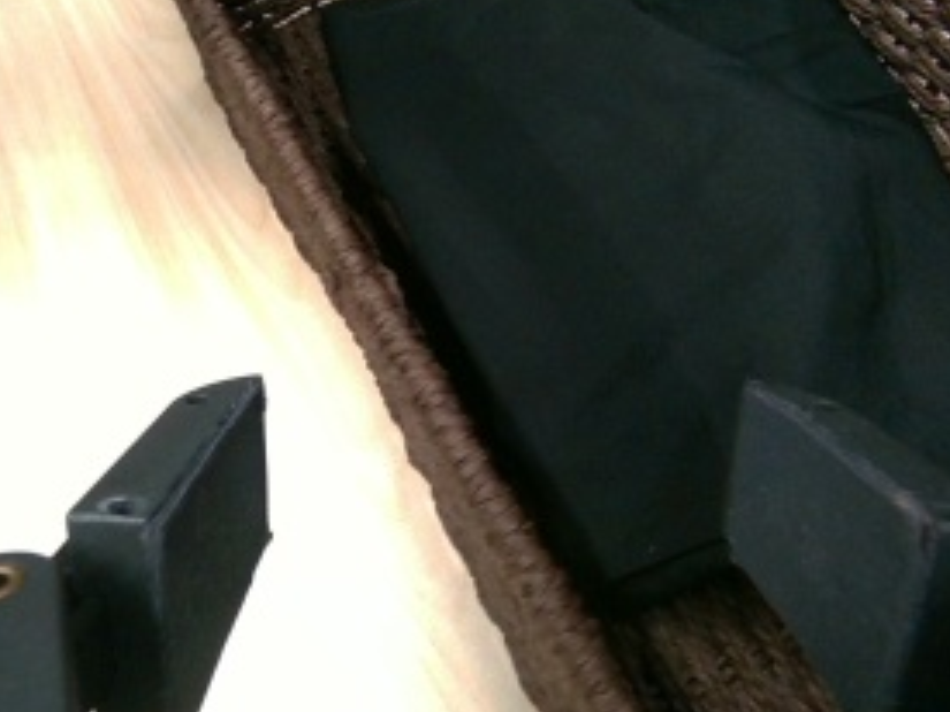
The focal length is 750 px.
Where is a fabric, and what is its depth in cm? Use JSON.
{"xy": [654, 171], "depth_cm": 25.6}
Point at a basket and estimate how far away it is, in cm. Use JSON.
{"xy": [682, 696], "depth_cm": 22.2}
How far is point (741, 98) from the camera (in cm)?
25.8
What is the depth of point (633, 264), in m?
0.244
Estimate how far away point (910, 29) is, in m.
0.300
